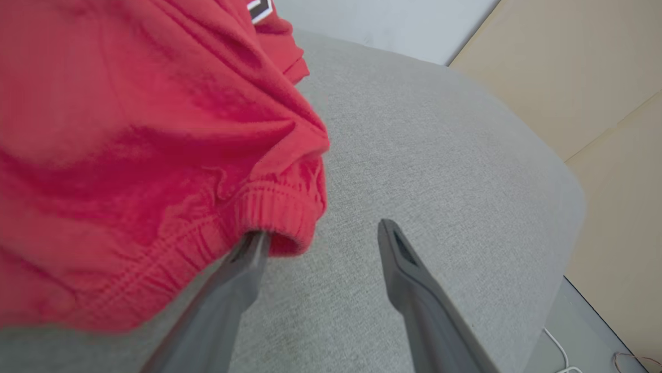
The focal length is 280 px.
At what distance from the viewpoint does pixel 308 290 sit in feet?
0.44

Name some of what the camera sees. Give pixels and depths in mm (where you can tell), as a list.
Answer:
- seat (447, 169): 272 mm
- red shorts (107, 152)

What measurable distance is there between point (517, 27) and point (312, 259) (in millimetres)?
941

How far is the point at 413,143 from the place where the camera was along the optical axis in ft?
0.90

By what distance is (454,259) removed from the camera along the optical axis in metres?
0.20

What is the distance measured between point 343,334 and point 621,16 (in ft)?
3.27

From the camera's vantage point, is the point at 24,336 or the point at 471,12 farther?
the point at 471,12

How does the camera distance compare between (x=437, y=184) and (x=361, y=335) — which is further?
(x=437, y=184)

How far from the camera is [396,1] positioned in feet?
2.46

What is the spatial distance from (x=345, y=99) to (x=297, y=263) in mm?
183

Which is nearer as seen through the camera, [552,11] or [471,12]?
[552,11]

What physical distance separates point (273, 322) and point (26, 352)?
86mm

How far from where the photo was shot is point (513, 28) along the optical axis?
0.78 meters

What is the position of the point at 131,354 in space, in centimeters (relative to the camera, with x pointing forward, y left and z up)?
(9.3, 7.4, -6.1)

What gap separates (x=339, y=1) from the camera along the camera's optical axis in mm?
670

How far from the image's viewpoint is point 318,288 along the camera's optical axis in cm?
13.7

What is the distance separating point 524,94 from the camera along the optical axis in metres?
0.79

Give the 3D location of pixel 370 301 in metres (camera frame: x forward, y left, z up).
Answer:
(0.145, -0.021, -0.062)
